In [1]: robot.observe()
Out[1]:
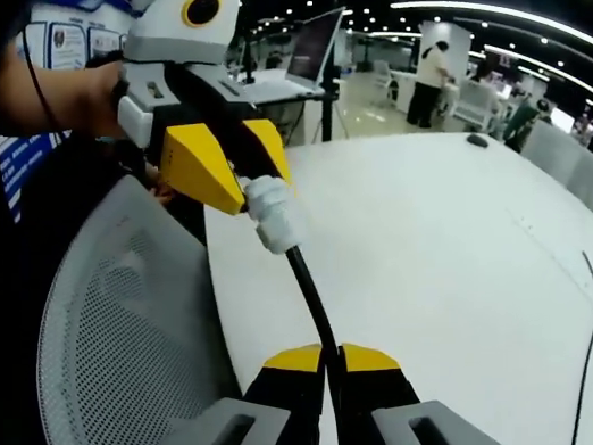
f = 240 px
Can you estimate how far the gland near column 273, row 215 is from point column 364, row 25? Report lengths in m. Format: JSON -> {"estimate_m": 6.675}
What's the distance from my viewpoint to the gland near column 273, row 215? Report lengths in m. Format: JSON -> {"estimate_m": 0.097}
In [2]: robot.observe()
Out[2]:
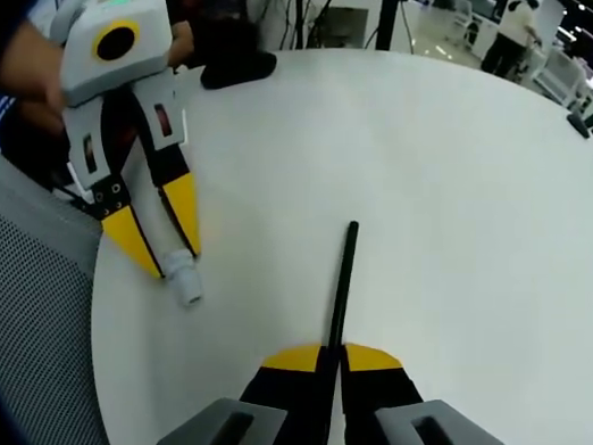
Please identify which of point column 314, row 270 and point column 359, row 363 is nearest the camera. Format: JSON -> {"estimate": "point column 359, row 363"}
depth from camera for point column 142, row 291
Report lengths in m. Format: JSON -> {"estimate_m": 0.140}
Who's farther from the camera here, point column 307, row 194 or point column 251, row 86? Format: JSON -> {"estimate": "point column 251, row 86"}
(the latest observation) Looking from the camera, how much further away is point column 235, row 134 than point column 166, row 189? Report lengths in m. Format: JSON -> {"estimate_m": 0.079}
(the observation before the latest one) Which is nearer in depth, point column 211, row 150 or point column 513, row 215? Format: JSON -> {"estimate": "point column 211, row 150"}
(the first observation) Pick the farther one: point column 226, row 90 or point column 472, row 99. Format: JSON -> {"estimate": "point column 472, row 99"}
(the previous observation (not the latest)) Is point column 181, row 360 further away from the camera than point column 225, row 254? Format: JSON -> {"estimate": false}
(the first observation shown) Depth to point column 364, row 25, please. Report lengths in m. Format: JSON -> {"estimate_m": 4.325}
